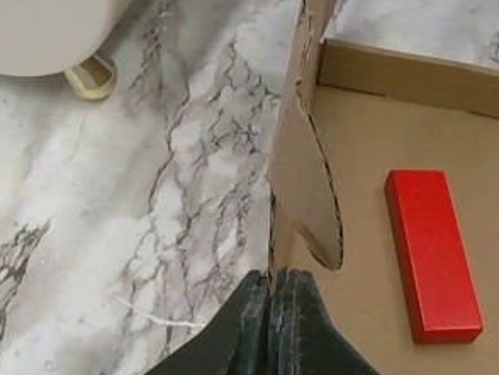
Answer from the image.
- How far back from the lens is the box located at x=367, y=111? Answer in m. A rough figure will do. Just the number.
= 0.37
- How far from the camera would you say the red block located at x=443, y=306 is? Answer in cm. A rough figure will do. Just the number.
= 29
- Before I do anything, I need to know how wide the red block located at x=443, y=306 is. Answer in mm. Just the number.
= 30
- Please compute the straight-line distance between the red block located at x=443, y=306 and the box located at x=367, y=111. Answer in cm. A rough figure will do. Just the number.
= 12
